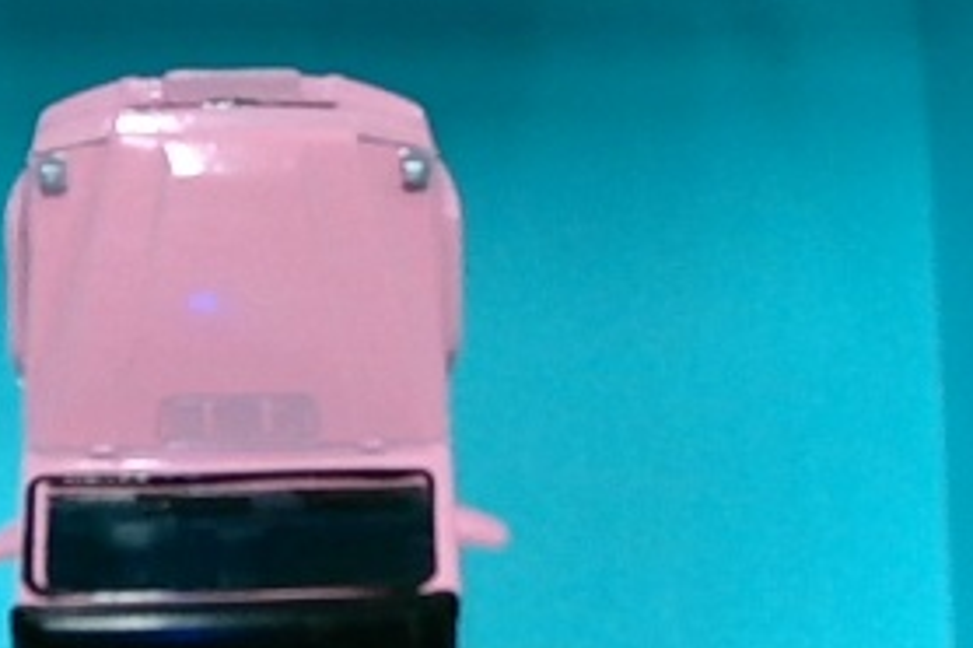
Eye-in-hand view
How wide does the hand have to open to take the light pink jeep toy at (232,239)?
4.7 cm wide.
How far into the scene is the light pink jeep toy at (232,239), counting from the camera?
I'd estimate 14.0 cm.
